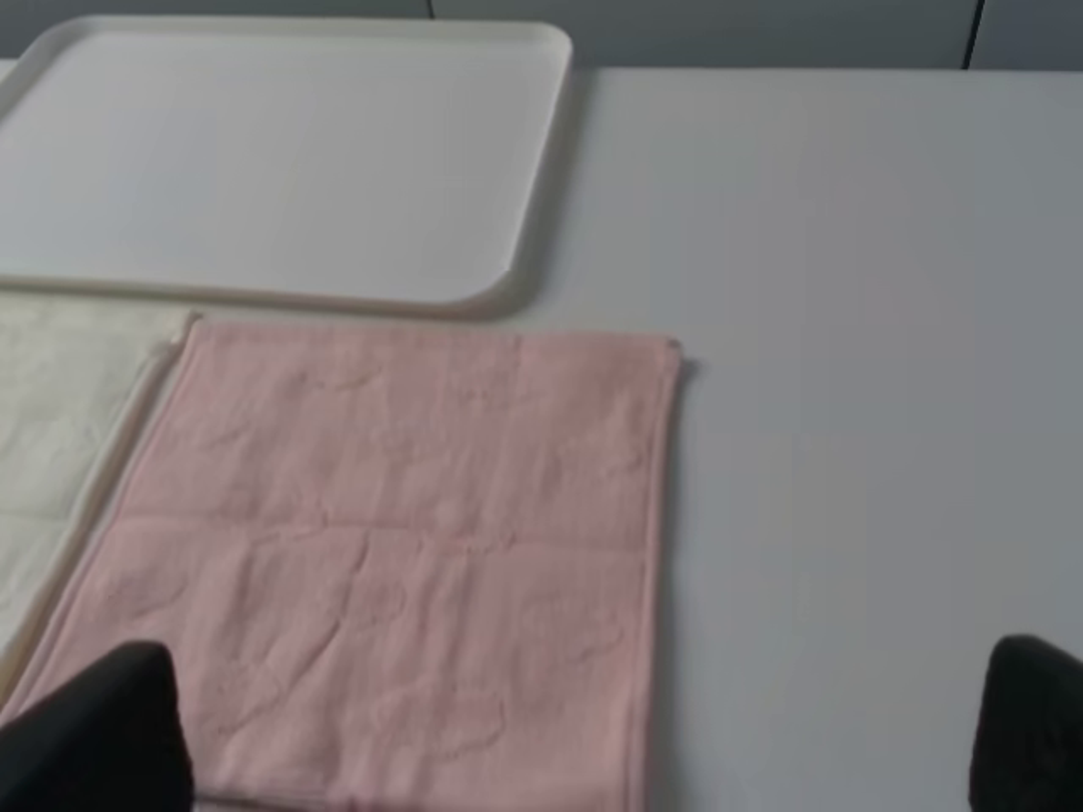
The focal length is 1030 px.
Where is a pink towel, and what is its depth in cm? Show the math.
Pixel: (408, 548)
Endpoints: (91, 555), (655, 581)
Apparent size = sqrt((655 - 91)^2 + (581 - 555)^2) = 565 px
Physical size ≈ 22.8 cm
Distance = focal length * physical size / apparent size = 1030 * 22.8 / 565 = 41.6 cm
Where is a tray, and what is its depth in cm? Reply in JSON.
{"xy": [290, 161], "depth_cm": 57.6}
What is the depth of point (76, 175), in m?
0.579
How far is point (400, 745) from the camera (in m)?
0.363
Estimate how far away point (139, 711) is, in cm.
10.7
